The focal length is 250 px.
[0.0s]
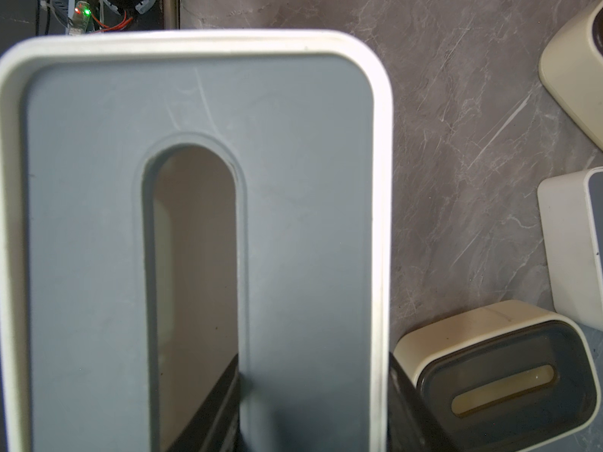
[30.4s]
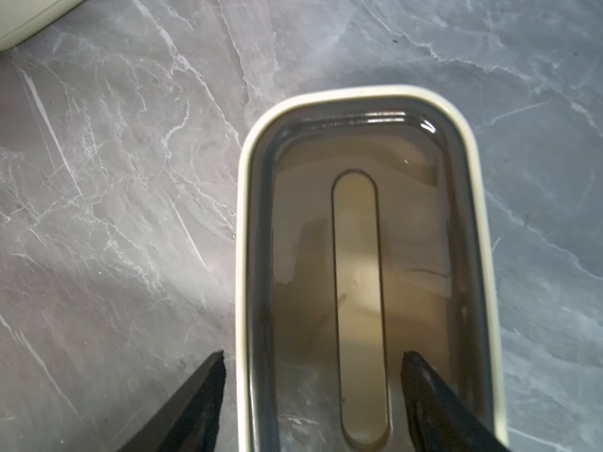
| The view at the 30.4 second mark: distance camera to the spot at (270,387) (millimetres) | 124 |
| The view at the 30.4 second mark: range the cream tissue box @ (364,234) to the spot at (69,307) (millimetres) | 247 |
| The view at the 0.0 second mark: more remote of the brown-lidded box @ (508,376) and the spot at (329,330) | brown-lidded box @ (508,376) |
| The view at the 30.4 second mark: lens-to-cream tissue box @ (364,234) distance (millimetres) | 129 |
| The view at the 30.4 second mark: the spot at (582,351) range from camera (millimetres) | 162 |
